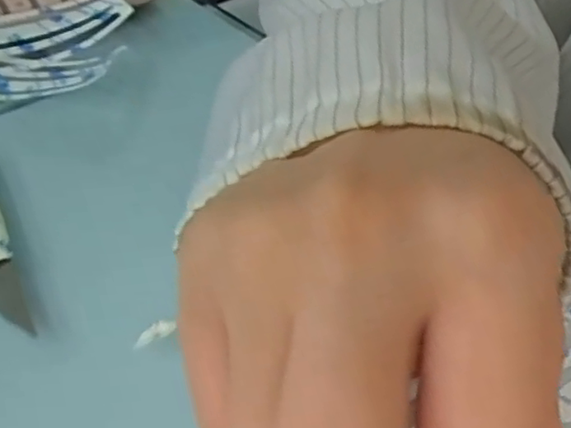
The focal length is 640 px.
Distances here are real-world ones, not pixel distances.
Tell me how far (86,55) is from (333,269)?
0.263 meters

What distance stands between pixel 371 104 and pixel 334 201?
0.144ft

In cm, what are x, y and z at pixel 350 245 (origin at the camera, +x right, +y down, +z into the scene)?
(1.0, 0.5, 10.2)

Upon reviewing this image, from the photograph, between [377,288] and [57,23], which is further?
[57,23]

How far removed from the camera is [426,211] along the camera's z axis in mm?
103

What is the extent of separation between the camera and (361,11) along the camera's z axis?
156mm

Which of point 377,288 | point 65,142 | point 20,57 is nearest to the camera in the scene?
point 377,288

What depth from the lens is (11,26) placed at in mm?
328

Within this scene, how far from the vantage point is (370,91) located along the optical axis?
0.145m

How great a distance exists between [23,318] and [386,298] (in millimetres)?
144

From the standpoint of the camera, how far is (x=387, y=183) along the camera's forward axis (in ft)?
0.351

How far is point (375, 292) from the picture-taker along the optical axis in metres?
0.100

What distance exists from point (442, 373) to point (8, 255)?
16.4 cm

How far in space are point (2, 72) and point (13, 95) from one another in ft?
0.077

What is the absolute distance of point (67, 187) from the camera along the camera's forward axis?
0.855 ft

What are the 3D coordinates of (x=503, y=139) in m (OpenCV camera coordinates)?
(0.046, -0.016, 0.135)

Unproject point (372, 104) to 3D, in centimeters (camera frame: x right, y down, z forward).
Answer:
(1.9, -2.4, 14.3)

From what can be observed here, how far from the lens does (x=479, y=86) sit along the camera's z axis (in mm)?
144

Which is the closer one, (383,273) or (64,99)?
(383,273)

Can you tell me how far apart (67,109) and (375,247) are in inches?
8.95

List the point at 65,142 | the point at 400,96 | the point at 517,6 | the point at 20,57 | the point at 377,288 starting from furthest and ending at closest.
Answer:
the point at 20,57
the point at 65,142
the point at 517,6
the point at 400,96
the point at 377,288

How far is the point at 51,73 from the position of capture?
317 mm

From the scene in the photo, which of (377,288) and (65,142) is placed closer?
(377,288)
